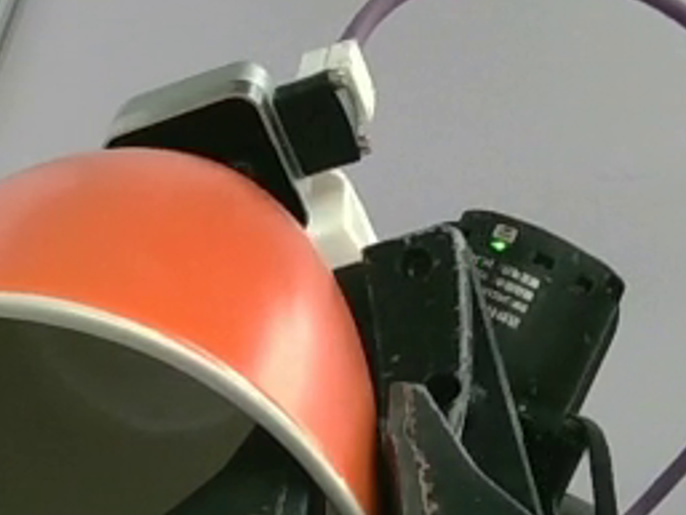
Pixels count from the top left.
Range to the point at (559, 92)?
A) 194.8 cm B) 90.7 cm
B
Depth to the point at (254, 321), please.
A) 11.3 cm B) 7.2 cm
A
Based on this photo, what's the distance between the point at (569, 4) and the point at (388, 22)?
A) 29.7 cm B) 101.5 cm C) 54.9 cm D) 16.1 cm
D
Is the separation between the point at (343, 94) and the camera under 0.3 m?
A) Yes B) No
A
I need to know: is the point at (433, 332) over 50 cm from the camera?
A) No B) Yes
A
